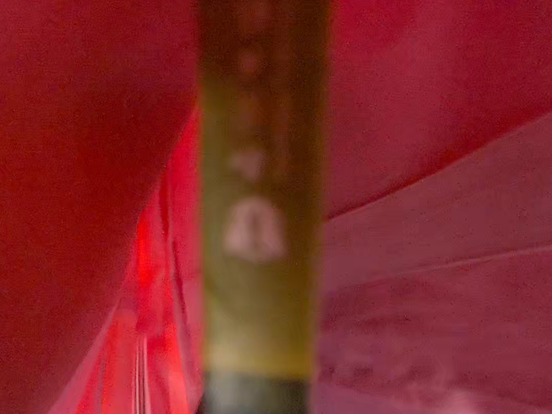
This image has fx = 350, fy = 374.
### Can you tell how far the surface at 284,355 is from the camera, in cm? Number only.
6.6

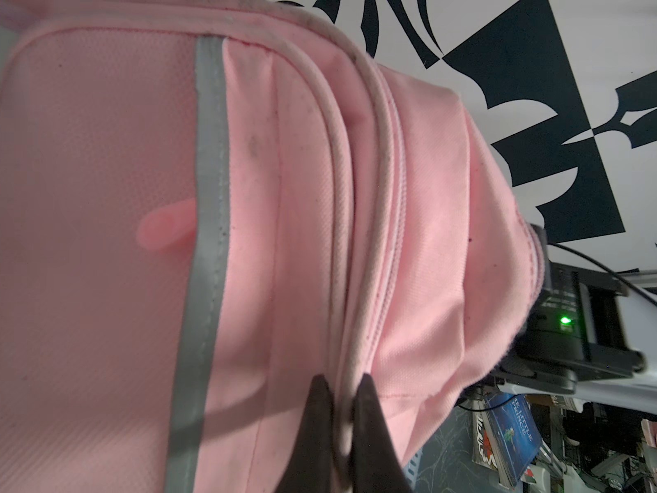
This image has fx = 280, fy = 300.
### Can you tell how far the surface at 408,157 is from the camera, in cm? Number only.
9.1

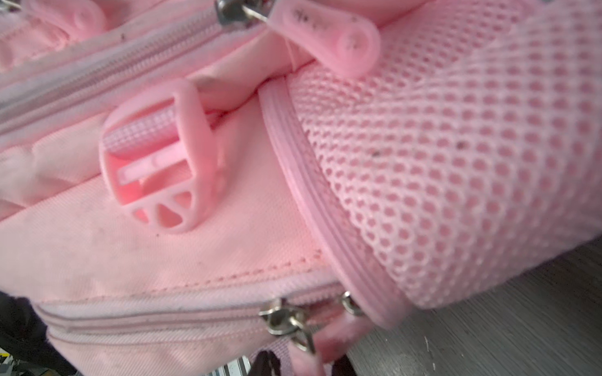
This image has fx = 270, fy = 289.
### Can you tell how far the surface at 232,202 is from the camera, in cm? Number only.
7.8

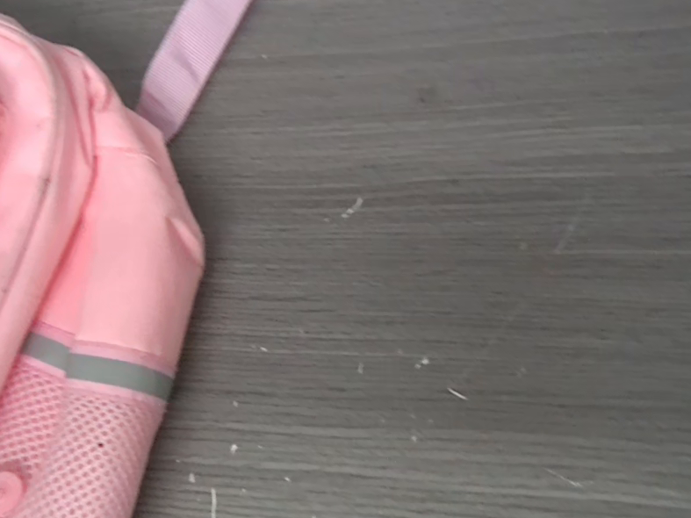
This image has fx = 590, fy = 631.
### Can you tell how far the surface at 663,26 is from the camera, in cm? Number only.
27.2

